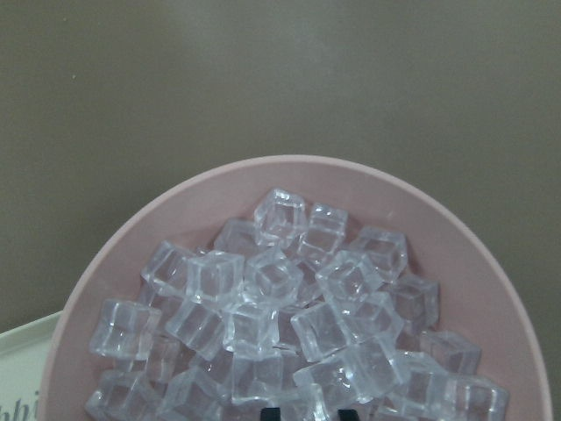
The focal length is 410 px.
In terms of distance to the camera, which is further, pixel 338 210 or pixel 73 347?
pixel 338 210

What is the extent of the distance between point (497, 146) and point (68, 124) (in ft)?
1.057

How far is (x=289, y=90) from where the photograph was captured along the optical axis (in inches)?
12.52

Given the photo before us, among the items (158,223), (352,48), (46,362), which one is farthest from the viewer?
(352,48)

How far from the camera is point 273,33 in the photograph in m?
0.335

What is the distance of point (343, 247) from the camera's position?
21.7 centimetres

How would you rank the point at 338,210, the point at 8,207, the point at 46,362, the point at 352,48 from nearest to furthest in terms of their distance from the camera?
the point at 46,362 < the point at 338,210 < the point at 8,207 < the point at 352,48

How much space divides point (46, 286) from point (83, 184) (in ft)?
0.240

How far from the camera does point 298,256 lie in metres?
0.215

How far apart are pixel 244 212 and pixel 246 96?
131mm

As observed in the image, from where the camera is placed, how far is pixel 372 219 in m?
0.215

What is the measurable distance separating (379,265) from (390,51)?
0.671 feet

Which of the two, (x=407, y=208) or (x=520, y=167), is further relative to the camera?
(x=520, y=167)

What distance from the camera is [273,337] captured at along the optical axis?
196 mm

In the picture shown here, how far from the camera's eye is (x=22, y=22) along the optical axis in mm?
331

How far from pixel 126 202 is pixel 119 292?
0.109 meters

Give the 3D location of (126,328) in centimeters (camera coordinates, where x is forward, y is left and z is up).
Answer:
(18.6, 7.0, -5.3)

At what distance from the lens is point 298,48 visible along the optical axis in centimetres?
33.1

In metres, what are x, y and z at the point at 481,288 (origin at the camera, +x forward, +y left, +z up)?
(0.185, -0.091, -0.034)

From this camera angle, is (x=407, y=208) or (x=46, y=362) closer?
(x=46, y=362)

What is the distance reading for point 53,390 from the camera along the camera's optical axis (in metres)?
0.158

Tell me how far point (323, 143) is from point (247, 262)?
13.3 centimetres

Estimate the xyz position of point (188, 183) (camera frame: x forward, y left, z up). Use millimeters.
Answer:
(183, 41, 13)
